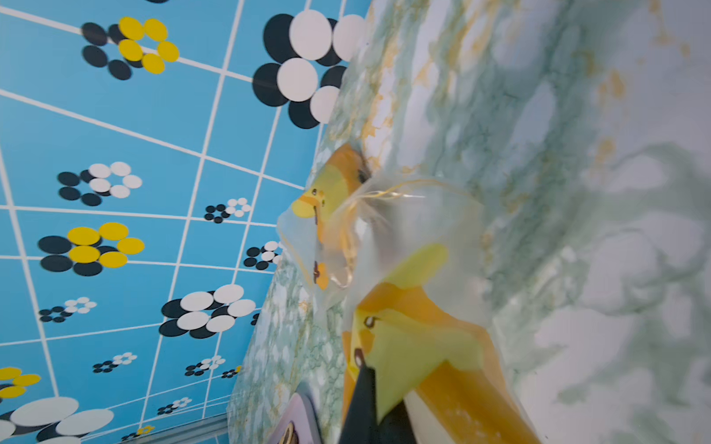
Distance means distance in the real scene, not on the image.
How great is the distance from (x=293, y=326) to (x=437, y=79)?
15.41 inches

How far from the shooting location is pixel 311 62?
0.421m

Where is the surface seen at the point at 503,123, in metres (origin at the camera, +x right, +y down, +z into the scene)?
(0.103, -0.064, 0.200)

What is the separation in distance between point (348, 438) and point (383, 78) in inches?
12.52

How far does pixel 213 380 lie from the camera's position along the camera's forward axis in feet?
2.543

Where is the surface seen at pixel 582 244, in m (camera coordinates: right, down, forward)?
(0.125, 0.011, 0.159)

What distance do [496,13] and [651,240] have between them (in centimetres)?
17.1

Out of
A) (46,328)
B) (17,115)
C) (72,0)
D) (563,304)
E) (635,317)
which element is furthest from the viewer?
(46,328)

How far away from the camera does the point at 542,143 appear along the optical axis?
178mm

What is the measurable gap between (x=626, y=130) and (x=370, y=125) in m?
0.234

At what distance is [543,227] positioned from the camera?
0.176 metres

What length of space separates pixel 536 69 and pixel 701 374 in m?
0.167

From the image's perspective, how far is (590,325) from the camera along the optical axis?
0.508 ft

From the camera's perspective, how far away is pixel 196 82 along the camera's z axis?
0.385m

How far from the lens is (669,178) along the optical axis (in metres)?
0.131

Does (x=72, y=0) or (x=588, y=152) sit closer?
(x=588, y=152)

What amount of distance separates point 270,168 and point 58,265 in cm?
32.9

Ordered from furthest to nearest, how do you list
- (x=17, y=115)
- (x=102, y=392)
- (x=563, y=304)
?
(x=102, y=392) → (x=17, y=115) → (x=563, y=304)

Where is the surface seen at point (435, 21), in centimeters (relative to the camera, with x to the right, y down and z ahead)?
(7.2, -16.7, 25.6)

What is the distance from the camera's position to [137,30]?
0.333 m

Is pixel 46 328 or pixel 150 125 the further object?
pixel 46 328

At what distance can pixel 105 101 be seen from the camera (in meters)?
0.359

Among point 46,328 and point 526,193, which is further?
point 46,328
